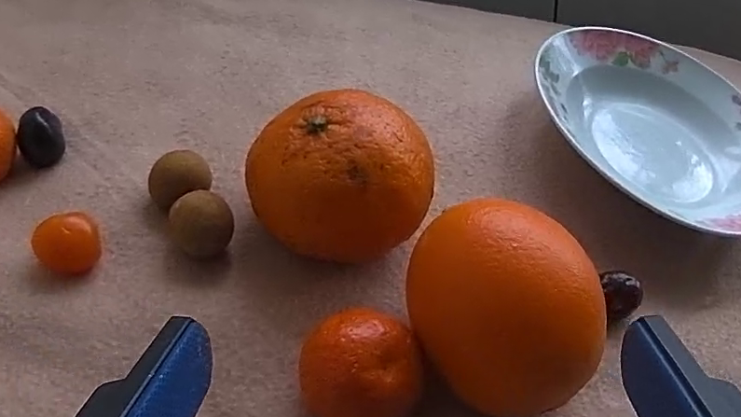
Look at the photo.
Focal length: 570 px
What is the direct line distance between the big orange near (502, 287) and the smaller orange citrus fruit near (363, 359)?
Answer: 4.6 cm.
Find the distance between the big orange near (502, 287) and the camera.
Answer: 16.2 cm.
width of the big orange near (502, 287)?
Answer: 5.9 cm.
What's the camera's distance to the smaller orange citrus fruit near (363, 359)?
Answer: 16.2 cm.
